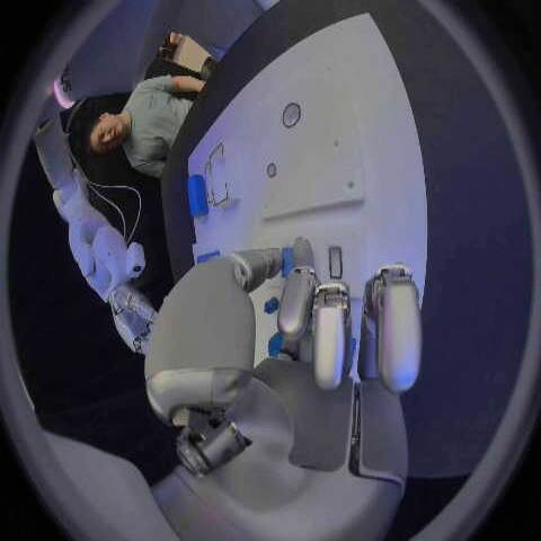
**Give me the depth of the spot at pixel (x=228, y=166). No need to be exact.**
18 centimeters.

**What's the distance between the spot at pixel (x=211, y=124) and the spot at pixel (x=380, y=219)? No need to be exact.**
29 centimeters.

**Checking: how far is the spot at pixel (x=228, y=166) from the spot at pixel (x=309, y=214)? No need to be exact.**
12 centimeters.

